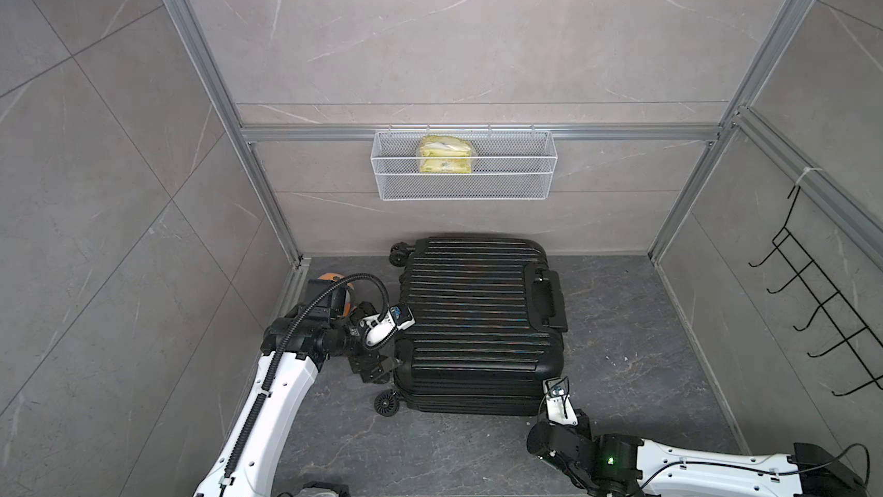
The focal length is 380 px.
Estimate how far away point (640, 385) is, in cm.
95.1
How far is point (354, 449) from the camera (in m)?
0.853
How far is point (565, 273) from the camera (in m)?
1.191
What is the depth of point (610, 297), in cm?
112.8
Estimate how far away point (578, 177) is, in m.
1.052
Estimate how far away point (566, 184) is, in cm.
105.0
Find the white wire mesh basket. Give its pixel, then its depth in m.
(427, 165), 0.881 m
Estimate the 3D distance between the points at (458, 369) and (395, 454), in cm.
27.1
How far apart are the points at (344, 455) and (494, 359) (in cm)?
41.3
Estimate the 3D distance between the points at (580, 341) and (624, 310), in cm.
18.0
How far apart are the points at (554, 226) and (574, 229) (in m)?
0.070
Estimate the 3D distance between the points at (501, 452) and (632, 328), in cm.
51.5
